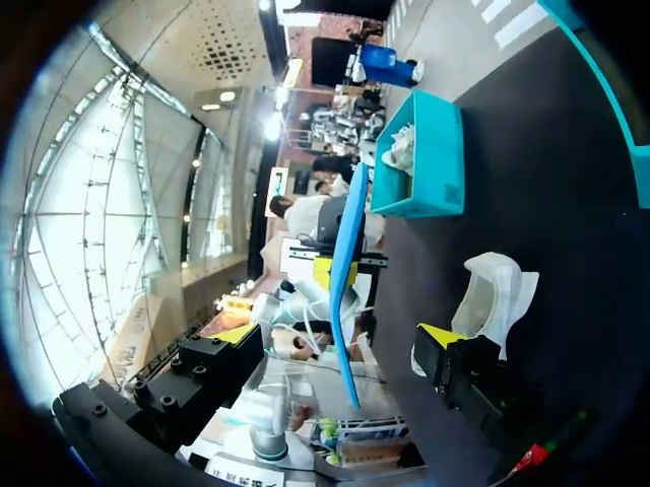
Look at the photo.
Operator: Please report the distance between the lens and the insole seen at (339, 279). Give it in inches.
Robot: It's 6 inches away.
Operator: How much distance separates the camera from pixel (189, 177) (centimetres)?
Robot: 472 centimetres, roughly.
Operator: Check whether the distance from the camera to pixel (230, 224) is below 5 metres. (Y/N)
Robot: N
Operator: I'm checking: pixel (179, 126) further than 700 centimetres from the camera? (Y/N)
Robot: N
